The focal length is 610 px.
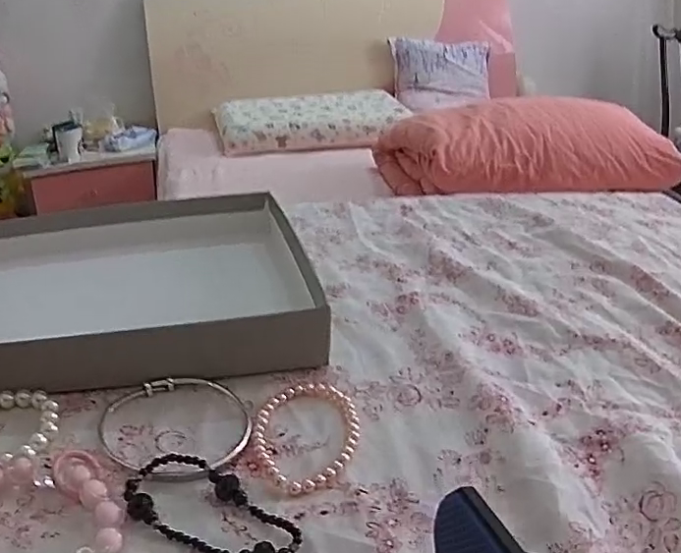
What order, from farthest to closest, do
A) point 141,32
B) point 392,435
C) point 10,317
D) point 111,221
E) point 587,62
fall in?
point 587,62
point 141,32
point 111,221
point 10,317
point 392,435

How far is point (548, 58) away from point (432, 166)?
1.673 meters

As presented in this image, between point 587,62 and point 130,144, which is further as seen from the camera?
point 587,62

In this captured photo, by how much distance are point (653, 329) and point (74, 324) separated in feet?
1.219

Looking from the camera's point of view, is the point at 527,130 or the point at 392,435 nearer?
the point at 392,435

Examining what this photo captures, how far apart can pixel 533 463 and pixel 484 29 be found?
2443 millimetres

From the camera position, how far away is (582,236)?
0.476 meters

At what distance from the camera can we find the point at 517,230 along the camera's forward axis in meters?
0.511

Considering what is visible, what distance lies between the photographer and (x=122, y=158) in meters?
1.930

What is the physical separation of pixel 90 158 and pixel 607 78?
237.5 cm

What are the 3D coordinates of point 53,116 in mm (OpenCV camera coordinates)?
(-1086, -651, 2124)

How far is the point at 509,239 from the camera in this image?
1.613 feet

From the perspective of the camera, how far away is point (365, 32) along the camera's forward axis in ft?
7.376

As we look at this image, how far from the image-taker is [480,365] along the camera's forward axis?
0.314m

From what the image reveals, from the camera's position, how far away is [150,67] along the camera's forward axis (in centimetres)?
209.8

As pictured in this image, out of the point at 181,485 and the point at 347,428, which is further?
the point at 347,428

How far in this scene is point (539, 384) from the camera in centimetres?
30.5

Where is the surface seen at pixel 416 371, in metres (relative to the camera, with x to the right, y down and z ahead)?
(0.040, 0.048, 0.313)

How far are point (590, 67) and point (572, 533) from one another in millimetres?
2884

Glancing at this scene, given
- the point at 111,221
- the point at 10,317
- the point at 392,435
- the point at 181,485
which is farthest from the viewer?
the point at 111,221

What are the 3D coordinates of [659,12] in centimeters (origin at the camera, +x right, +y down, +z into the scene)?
(173.0, -134.7, 261.2)

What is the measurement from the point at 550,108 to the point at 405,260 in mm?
1143

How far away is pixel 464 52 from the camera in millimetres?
2278
